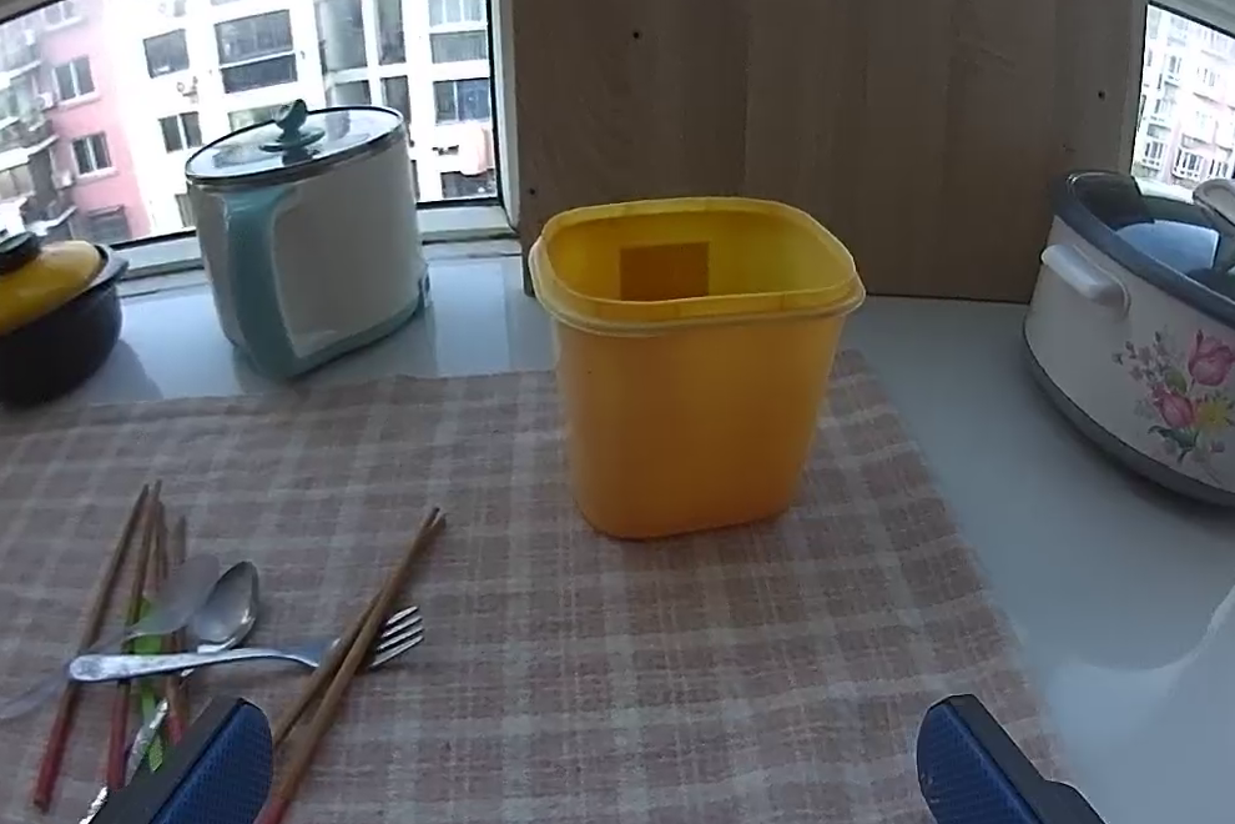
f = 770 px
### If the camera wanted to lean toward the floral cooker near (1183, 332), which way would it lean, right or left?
Right.

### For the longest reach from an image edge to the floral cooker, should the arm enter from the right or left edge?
Left.

